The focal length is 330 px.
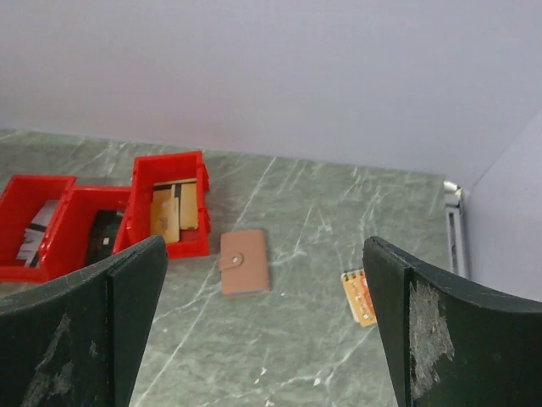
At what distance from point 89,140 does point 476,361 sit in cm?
81.6

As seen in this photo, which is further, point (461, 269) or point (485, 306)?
point (461, 269)

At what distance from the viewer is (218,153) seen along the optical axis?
685mm

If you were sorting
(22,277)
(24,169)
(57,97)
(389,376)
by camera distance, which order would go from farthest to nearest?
1. (24,169)
2. (57,97)
3. (22,277)
4. (389,376)

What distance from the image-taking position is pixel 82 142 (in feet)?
2.37

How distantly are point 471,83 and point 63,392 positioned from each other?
519mm

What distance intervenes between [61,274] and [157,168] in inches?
9.19

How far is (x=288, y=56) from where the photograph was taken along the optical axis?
470 millimetres

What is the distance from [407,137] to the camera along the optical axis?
558mm

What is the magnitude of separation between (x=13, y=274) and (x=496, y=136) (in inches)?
31.35

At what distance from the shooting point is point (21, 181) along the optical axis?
1.921 feet

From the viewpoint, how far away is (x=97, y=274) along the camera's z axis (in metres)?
0.10

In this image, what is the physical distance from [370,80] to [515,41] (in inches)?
6.73

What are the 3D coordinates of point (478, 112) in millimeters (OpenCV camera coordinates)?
(291, -128, 478)

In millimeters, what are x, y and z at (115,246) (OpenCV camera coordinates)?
(-250, 70, 511)

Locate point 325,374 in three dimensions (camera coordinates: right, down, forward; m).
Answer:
(0.069, 0.248, 0.474)

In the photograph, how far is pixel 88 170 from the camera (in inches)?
26.94

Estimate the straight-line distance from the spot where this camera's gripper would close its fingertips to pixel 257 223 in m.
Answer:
0.45

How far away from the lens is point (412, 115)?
51.5 cm

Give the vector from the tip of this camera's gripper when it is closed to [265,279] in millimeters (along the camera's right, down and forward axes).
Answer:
(-16, 107, 380)

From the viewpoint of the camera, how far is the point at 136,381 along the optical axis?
482 mm

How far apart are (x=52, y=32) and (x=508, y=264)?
2.495ft

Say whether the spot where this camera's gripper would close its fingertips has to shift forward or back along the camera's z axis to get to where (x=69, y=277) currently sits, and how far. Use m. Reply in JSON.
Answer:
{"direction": "back", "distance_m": 0.051}

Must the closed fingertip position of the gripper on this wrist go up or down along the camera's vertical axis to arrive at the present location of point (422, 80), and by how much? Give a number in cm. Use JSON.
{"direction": "up", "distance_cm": 18.3}

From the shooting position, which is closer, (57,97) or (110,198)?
(110,198)

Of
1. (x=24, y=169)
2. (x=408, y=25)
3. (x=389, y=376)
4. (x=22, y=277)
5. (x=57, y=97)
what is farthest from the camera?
(x=24, y=169)

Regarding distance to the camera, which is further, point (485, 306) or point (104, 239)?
point (104, 239)
